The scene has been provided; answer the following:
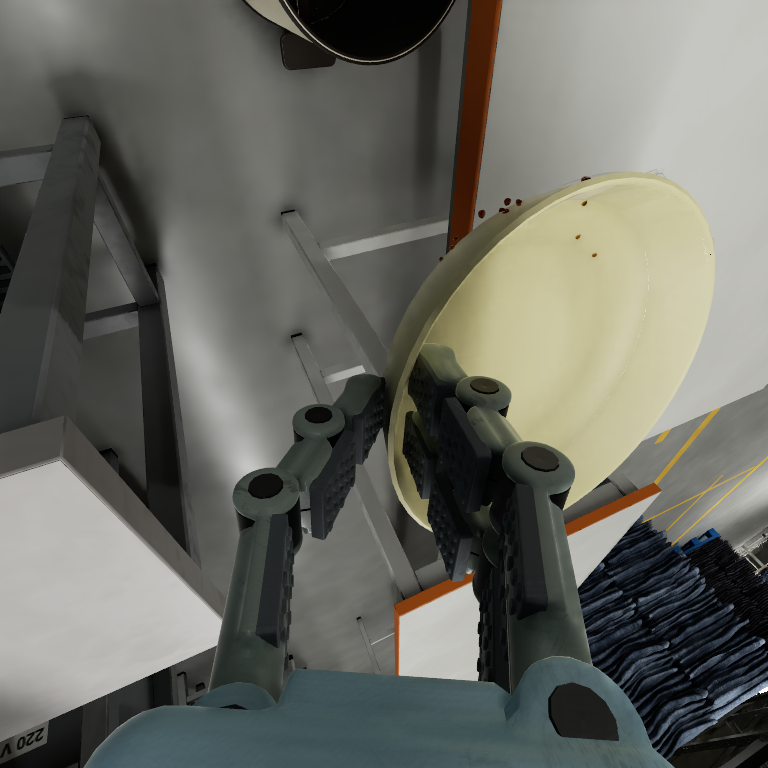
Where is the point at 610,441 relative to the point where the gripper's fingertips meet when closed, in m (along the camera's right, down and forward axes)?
(0.107, 0.019, 0.067)

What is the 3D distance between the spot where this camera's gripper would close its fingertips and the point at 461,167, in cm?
14.2

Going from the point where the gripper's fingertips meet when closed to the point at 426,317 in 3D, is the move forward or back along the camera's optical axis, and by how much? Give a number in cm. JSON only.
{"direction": "back", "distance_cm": 2.4}

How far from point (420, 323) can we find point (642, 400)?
0.143 metres

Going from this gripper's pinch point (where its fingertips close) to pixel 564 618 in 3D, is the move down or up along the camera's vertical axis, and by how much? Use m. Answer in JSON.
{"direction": "down", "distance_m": 0.026}

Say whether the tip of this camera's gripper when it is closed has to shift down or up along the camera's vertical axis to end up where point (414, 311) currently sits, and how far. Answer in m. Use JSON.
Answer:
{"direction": "up", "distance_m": 0.031}

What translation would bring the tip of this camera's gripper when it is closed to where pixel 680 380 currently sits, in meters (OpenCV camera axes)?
(0.130, -0.011, 0.050)

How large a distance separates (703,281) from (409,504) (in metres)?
0.144

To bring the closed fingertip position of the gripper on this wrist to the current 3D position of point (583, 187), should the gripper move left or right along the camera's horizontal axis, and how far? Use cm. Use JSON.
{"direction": "right", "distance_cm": 5.1}

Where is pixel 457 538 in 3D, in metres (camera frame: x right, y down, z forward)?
(0.018, 0.039, 0.108)

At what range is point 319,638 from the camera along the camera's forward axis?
9.922ft

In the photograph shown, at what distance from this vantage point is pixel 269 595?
77 millimetres

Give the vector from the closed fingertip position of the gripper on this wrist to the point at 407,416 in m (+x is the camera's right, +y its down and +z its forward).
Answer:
(0.004, 0.002, 0.005)

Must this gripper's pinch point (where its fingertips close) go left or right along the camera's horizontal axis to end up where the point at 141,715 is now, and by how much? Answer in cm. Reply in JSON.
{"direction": "left", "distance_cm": 3.2}

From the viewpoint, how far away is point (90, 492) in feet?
0.801

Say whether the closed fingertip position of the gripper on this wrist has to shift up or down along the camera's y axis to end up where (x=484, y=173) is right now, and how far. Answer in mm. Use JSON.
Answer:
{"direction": "up", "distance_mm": 110}

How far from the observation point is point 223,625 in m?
0.078

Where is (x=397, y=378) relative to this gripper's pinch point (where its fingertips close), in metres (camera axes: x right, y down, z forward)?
(0.000, -0.011, -0.017)

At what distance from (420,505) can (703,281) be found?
5.58 inches

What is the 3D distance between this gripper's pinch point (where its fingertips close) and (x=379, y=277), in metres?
1.062
